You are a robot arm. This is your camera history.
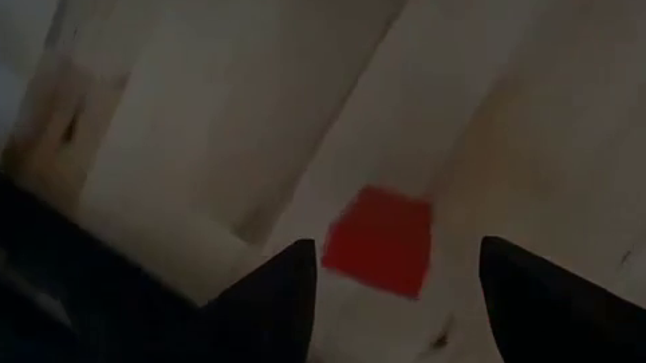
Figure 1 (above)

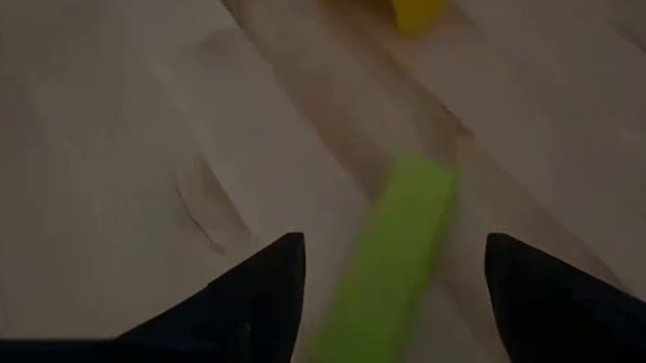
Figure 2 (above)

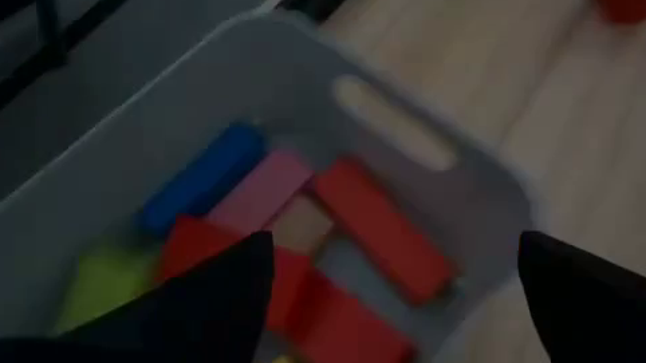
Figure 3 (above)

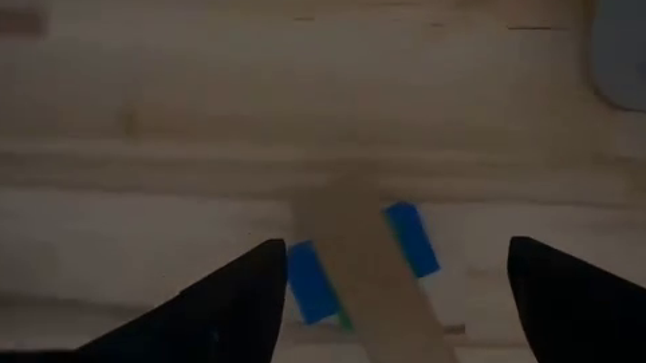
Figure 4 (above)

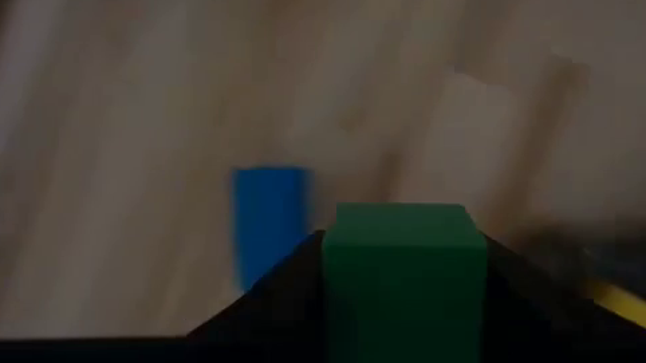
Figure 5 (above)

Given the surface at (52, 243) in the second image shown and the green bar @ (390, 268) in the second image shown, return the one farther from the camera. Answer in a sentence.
The surface at (52, 243) in the second image shown is further away.
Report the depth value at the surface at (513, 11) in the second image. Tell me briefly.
Somewhere near 19.6 centimeters.
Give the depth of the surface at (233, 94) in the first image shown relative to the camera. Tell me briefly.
Estimated at 19.6 centimeters.
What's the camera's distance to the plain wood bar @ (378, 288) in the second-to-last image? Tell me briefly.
Roughly 14.1 centimeters from the viewpoint.
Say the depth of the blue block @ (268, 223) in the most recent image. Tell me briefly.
20.9 centimeters, roughly.
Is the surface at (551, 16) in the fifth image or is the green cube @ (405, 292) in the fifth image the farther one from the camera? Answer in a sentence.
It's the surface at (551, 16) in the fifth image.
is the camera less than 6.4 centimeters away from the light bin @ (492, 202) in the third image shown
No
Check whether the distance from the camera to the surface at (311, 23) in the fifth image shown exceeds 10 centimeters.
Yes
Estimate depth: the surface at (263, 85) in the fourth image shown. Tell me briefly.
Approximately 20.9 centimeters.
